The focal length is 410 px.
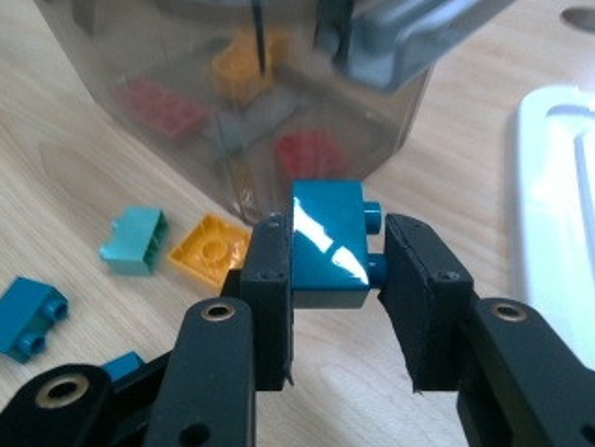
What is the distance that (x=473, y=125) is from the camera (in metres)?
0.26

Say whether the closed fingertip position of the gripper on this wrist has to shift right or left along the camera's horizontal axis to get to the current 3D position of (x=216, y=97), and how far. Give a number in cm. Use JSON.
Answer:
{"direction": "left", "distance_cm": 3.9}

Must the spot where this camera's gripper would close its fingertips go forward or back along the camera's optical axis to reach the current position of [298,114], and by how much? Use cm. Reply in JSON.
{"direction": "forward", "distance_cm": 2.9}

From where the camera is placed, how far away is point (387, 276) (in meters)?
0.10

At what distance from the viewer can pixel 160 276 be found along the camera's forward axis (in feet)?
0.65

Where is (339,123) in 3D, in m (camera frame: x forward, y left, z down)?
(0.163, -0.017, -0.040)

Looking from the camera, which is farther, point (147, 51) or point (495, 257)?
point (495, 257)

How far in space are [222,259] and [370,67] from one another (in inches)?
4.40

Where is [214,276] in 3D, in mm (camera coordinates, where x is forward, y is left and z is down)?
(188, 38, 24)

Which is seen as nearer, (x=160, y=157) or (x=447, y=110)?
(x=160, y=157)

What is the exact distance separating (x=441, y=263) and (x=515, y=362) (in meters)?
0.03

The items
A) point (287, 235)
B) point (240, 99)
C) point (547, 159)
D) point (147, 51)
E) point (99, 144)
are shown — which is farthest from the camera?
point (99, 144)

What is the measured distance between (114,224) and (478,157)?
0.21 m

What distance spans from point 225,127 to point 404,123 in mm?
111

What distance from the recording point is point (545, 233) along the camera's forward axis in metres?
0.19

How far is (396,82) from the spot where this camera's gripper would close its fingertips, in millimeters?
49

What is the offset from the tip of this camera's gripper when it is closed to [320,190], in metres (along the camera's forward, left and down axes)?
(0.000, 0.005, -0.015)

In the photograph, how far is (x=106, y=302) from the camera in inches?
7.52

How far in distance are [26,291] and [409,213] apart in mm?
188

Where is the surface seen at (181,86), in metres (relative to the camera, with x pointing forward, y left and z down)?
(0.154, 0.044, -0.052)

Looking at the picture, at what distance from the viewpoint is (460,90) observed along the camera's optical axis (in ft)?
0.94

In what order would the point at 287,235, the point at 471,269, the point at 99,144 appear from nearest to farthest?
1. the point at 287,235
2. the point at 471,269
3. the point at 99,144

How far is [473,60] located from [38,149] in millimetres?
317

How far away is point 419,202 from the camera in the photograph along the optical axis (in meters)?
0.22

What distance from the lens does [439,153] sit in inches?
9.73

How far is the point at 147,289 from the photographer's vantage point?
194mm

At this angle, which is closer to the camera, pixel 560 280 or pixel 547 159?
pixel 560 280
